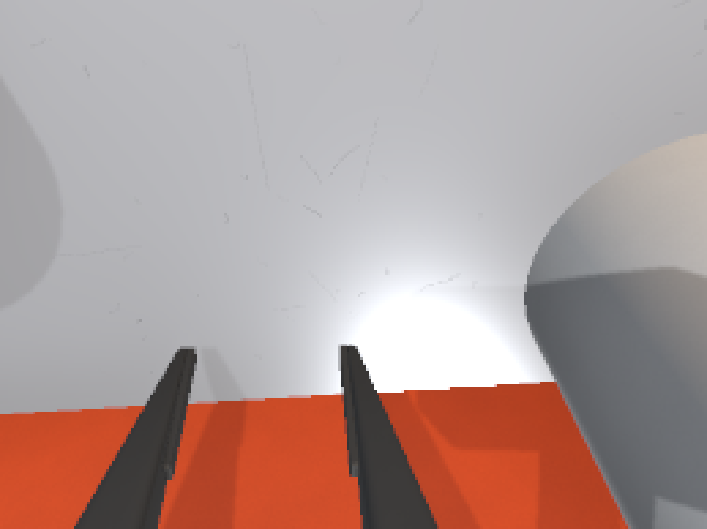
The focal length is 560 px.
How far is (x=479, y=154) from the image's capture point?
137 mm

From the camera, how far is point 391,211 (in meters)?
0.14

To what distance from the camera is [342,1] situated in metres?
0.11

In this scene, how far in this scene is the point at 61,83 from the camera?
117mm

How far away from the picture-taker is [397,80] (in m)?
0.12

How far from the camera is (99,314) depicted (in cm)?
15.9

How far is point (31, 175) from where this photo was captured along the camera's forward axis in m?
0.13

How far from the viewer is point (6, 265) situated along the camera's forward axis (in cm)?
14.6

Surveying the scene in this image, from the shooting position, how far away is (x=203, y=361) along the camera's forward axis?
6.81 inches
